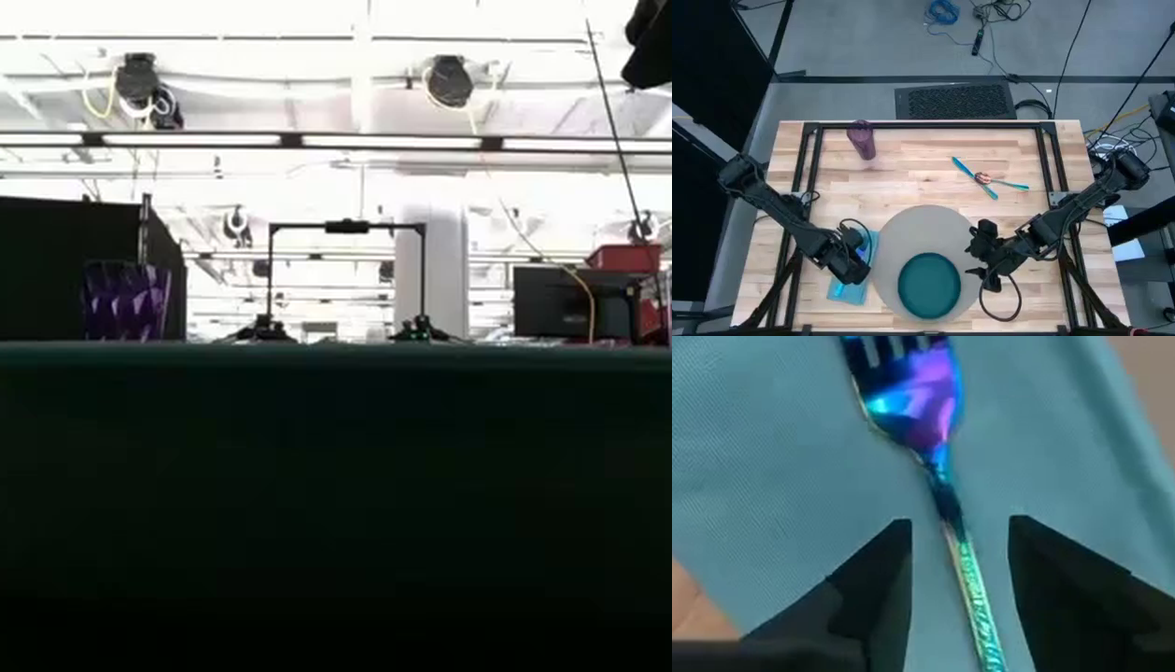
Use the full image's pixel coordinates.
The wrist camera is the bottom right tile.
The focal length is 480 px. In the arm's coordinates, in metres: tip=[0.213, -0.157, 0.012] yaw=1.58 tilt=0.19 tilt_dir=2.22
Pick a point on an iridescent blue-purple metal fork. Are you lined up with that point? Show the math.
Iridescent blue-purple metal fork: pixel (915, 394)
Where the gripper would land: (946, 511)
Error right in the picture: about -0.008 m
Error up in the picture: about 0.031 m
Picture right, in the arm's axes = (cos(yaw), sin(yaw)) = (cos(1.58), sin(1.58)) = (-0.009, 1.000)
Picture up, in the arm's axes = (-sin(yaw), cos(yaw)) = (-1.000, -0.009)
Move = error right * picture right + error up * picture up = -0.008 * (-0.009, 1.000) + 0.031 * (-1.000, -0.009) = (-0.031, -0.008) m
Target = tip + move = (0.213, -0.157) + (-0.031, -0.008) = (0.182, -0.165) m
Length of the move = sqrt((-0.031)^2 + (-0.008)^2) = 0.032 m
Lined up (within 0.02 m)? 0.032 >= 0.02, so no
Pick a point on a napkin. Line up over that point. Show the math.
Napkin: pixel (710, 379)
Where the gripper would land: (946, 511)
Error right in the picture: about -0.057 m
Error up in the picture: about 0.036 m
Picture right, in the arm's axes = (cos(yaw), sin(yaw)) = (cos(1.58), sin(1.58)) = (-0.009, 1.000)
Picture up, in the arm's axes = (-sin(yaw), cos(yaw)) = (-1.000, -0.009)
Move = error right * picture right + error up * picture up = -0.057 * (-0.009, 1.000) + 0.036 * (-1.000, -0.009) = (-0.035, -0.057) m
Target = tip + move = (0.213, -0.157) + (-0.035, -0.057) = (0.178, -0.214) m
Length of the move = sqrt((-0.035)^2 + (-0.057)^2) = 0.067 m
Lined up before moving (within 0.02 m)? 0.067 >= 0.02, so no
